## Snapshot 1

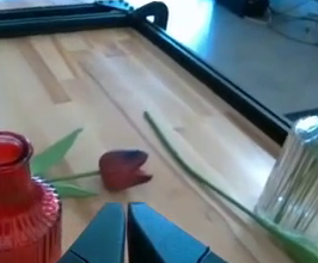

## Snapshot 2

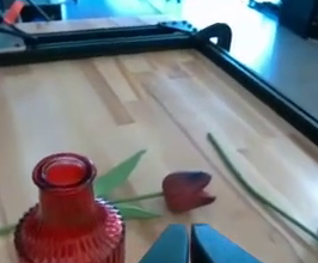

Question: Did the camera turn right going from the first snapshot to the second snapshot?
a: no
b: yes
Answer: a: no

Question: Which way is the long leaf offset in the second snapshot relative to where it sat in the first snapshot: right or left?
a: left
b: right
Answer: b: right

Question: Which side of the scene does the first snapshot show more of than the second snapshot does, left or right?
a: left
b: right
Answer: b: right

